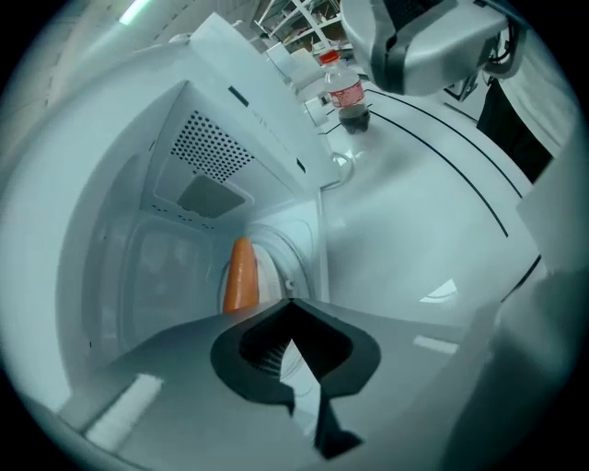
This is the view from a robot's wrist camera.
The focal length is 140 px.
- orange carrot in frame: 1.
